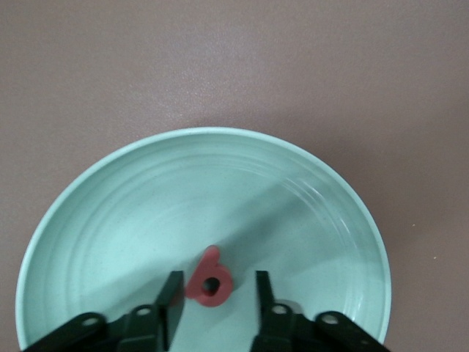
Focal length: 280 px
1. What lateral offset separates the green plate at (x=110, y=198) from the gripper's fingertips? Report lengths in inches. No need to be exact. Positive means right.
-2
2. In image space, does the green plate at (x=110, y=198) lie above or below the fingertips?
above
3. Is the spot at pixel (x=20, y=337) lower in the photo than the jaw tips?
yes
